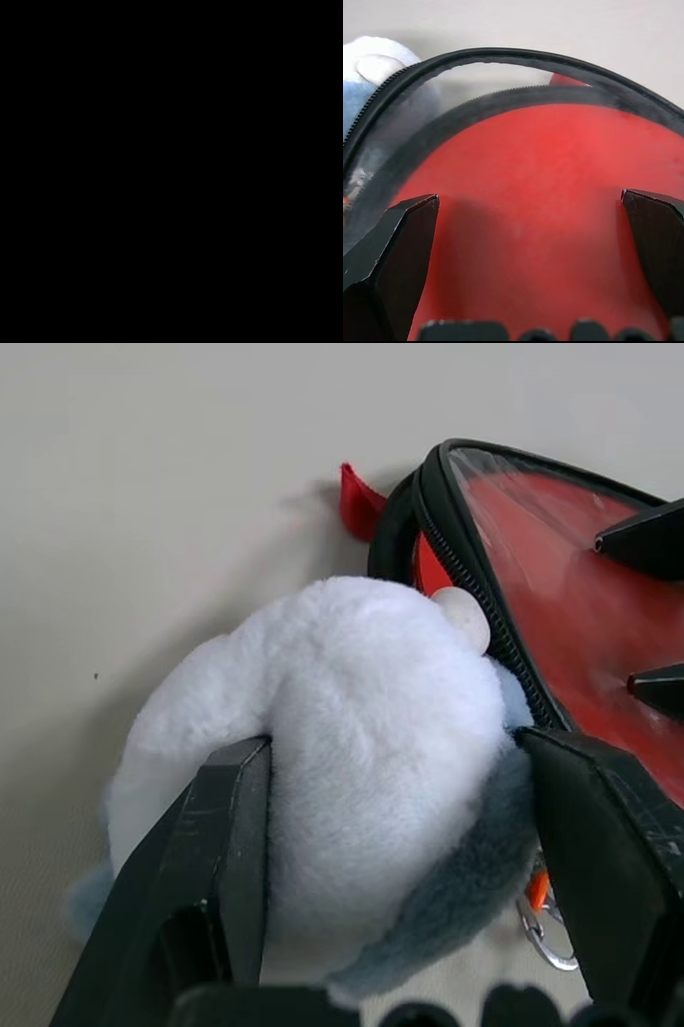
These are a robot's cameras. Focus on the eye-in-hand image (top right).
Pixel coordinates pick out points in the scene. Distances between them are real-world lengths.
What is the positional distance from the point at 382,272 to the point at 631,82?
13.5 centimetres

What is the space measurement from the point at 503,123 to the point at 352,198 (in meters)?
0.069

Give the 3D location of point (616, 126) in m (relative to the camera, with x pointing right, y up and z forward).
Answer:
(0.047, 0.020, 0.131)

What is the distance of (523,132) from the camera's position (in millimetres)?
126

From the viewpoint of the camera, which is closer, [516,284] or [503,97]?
[516,284]

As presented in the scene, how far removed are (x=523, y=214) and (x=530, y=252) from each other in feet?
0.048

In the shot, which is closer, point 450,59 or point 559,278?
point 559,278

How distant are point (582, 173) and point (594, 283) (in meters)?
0.043

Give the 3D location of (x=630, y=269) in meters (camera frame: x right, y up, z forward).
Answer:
(0.039, -0.033, 0.096)

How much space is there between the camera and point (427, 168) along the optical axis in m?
0.116

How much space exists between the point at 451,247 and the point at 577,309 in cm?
4.7

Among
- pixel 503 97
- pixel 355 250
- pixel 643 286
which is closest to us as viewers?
pixel 355 250

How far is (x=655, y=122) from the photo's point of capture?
0.133 meters

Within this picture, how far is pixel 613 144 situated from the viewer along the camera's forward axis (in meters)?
0.126

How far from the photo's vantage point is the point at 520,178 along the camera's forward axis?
4.51 inches

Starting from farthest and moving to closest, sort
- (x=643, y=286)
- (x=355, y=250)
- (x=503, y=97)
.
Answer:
(x=503, y=97)
(x=643, y=286)
(x=355, y=250)

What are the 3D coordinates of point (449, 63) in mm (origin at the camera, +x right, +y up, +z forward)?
(-35, 58, 149)

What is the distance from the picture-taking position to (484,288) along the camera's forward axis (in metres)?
0.093

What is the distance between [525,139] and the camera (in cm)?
12.4

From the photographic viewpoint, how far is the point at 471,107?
5.27 inches

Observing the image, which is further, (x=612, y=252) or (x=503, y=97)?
(x=503, y=97)

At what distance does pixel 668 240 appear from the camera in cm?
7.9
